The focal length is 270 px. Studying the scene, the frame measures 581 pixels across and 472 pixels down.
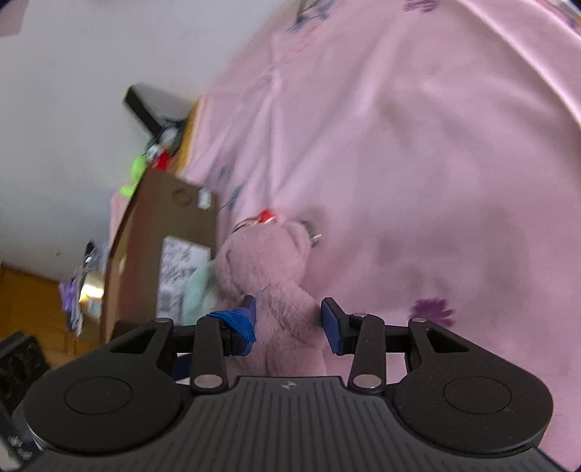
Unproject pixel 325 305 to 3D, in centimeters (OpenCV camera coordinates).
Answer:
(1.6, 3.1, 11.9)

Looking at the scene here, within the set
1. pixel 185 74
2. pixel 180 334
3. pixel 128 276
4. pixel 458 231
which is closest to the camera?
pixel 180 334

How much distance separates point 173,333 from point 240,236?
0.307 feet

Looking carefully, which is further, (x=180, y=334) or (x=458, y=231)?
(x=458, y=231)

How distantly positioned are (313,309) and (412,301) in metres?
0.055

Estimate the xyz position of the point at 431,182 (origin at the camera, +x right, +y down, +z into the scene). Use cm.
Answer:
(8.3, -3.1, 14.1)

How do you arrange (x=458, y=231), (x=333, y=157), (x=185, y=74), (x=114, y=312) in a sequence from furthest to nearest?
(x=185, y=74)
(x=114, y=312)
(x=333, y=157)
(x=458, y=231)

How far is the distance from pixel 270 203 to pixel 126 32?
57.6 centimetres

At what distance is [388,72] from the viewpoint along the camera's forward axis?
0.181 m

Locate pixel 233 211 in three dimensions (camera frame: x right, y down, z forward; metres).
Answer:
(-0.066, -0.029, 0.312)

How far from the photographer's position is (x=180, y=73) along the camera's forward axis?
540 mm

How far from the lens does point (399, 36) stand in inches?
6.95

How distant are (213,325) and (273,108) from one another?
0.291 metres

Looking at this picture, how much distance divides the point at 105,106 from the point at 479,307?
0.869 metres

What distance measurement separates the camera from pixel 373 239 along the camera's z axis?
0.539 feet

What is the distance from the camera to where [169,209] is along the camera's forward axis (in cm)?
30.1

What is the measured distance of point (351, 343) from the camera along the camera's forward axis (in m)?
0.092

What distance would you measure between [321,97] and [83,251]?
1779 mm

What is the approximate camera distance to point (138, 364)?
0.057 meters

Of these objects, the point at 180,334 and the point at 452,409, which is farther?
the point at 180,334

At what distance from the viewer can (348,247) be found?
0.178m

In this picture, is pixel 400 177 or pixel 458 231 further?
pixel 400 177

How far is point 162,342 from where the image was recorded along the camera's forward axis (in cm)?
6.9
